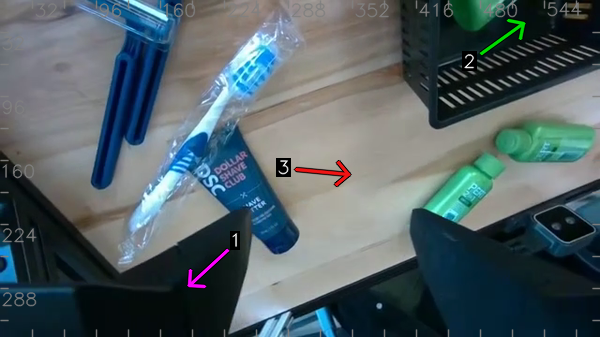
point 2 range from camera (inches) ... 9
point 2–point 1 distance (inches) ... 11
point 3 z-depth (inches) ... 10
